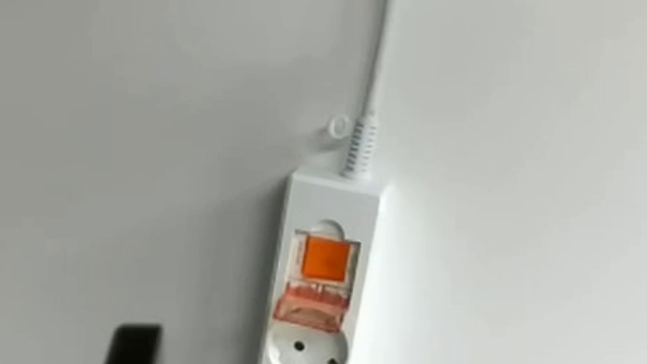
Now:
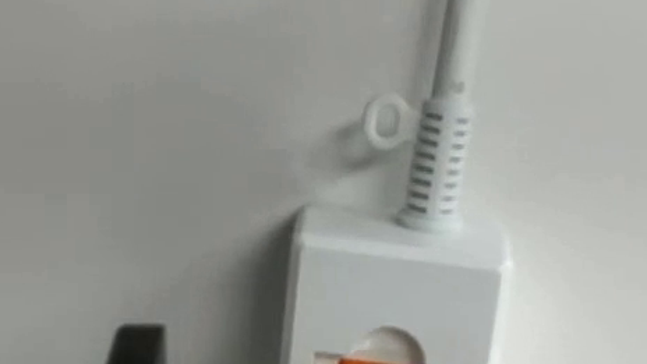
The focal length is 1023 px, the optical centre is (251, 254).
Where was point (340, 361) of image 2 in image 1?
[307, 236]
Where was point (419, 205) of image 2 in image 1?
[350, 166]
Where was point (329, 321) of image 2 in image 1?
[302, 216]
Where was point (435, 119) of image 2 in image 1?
[360, 126]
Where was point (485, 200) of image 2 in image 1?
[388, 168]
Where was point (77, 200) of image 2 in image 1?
[188, 154]
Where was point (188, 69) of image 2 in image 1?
[248, 93]
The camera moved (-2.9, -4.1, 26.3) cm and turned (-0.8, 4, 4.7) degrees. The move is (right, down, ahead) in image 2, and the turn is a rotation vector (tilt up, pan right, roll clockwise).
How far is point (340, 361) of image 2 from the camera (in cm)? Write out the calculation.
In image 1: (307, 236)
Lens distortion: small
Without the rotation = (307, 236) rotated by (0.8, -4, -4.7) degrees = (233, 220)
Parallax in y = 220 - 361 = -141 px
Pixels from centre = 220 - 254 = -34 px
Depth = (focal length * move down - pixels from centre * move ahead) / parallax = (1023 * (-4.1) - (-34) * 26.3) / (-141) = (-4194.3 - (-894.2)) / (-141) = -3300.1 / (-141) = 23.4 cm
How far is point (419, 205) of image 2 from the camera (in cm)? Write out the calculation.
In image 1: (350, 166)
Lens distortion: small
Without the rotation = (350, 166) rotated by (0.8, -4, -4.7) degrees = (270, 147)
Parallax in x = 270 - 419 = -149 px
Pixels from centre = 270 - 251 = 19 px
Depth = (focal length * move right - pixels from centre * move ahead) / parallax = (1023 * (-2.9) - 19 * 26.3) / (-149) = (-2966.7 - 499.7) / (-149) = -3466.4 / (-149) = 23.3 cm
